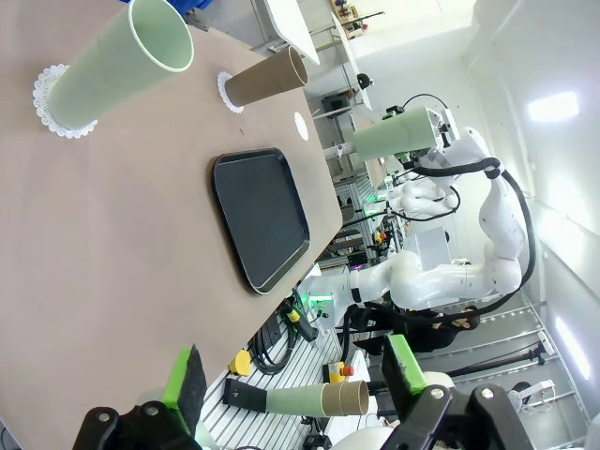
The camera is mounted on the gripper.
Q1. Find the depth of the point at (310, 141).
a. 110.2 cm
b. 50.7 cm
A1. a

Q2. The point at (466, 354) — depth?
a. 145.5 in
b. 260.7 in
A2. a

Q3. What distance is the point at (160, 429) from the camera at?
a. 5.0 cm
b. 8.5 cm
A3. b

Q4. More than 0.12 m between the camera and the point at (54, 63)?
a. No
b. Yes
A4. b

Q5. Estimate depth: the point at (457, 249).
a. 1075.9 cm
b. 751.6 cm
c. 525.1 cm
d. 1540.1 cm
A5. c

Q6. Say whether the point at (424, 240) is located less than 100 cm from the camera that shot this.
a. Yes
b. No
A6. b

